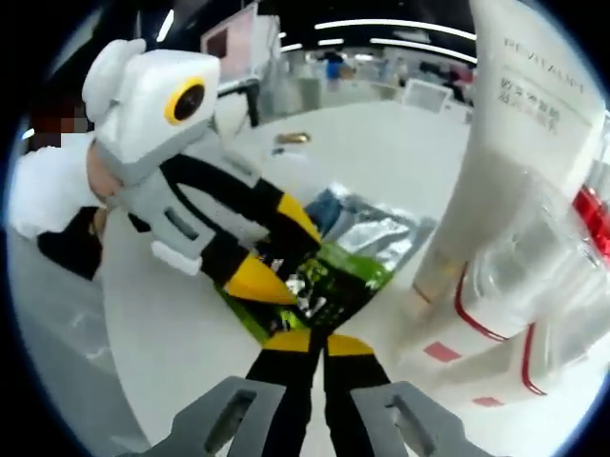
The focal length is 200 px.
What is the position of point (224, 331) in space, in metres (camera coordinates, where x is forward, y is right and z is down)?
(0.121, -0.066, 0.065)

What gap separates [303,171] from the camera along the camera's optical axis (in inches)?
10.19

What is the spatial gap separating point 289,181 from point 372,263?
151 millimetres

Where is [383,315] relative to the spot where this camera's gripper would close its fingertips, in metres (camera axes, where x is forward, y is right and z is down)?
(0.001, 0.034, -0.002)

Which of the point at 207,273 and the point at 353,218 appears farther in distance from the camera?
the point at 353,218

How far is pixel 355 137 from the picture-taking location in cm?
35.4

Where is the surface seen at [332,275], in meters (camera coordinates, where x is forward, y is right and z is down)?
(0.145, 0.010, 0.027)

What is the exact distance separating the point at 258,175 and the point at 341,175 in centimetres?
13.5

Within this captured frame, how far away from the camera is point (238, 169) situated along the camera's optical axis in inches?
5.28

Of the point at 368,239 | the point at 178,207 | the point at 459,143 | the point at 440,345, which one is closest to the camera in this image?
the point at 440,345

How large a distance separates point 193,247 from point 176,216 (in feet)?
0.068

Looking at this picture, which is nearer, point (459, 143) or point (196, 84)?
point (196, 84)

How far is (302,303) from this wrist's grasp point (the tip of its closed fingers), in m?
0.025

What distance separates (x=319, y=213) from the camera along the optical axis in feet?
0.610

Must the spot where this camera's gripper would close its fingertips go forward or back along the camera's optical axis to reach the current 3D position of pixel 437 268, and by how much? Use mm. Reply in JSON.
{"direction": "back", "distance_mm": 42}

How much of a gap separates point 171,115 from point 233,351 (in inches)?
5.66

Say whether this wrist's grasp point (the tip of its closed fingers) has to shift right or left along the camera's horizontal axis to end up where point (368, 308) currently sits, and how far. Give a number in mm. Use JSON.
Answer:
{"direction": "right", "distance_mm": 24}

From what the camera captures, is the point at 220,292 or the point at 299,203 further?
the point at 299,203

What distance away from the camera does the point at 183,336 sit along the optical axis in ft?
0.375

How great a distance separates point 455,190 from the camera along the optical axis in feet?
0.227

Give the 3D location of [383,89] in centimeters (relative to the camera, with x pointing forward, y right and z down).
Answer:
(185.6, 78.3, -178.5)

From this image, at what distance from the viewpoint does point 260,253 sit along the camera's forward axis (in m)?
0.163

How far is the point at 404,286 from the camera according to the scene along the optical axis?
14.3 centimetres

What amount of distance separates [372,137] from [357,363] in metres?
0.392

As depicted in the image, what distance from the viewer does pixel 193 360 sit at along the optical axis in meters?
0.103

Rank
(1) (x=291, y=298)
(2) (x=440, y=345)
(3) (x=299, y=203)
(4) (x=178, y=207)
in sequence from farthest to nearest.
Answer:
(3) (x=299, y=203) > (1) (x=291, y=298) > (4) (x=178, y=207) > (2) (x=440, y=345)
